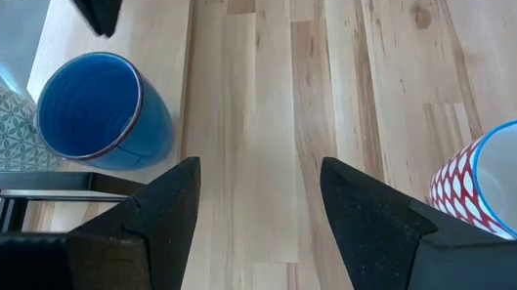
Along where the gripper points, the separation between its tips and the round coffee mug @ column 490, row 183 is 16cm.
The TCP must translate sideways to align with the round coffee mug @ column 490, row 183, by 23cm to the right.
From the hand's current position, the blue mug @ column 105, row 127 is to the left.
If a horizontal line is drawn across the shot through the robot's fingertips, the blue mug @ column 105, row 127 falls above it.
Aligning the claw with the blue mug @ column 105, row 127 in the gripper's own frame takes 13cm to the left and 5cm down.
